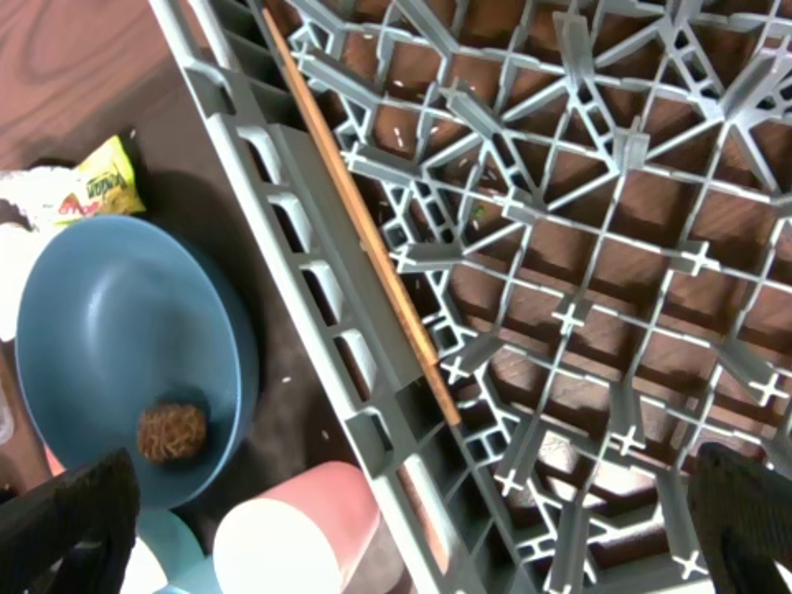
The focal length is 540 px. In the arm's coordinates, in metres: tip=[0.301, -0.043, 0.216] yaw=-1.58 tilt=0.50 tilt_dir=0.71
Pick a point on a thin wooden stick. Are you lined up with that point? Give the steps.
Thin wooden stick: pixel (413, 327)
Where the gripper would land: (551, 333)
Error right in the image ≈ -0.074 m
Error up in the image ≈ 0.003 m
Image right, in the arm's axes = (cos(yaw), sin(yaw)) = (cos(-1.58), sin(-1.58)) = (-0.009, -1.000)
Image up, in the arm's axes = (-sin(yaw), cos(yaw)) = (1.000, -0.009)
Move = error right · image right + error up · image up = -0.074 · (-0.009, -1.000) + 0.003 · (1.000, -0.009) = (0.004, 0.074) m
New position = tip + move = (0.301, -0.043) + (0.004, 0.074) = (0.305, 0.031) m
Length of the move = √(0.004² + 0.074²) = 0.074 m
Lined up (within 0.02 m)? 0.074 ≥ 0.02, so no
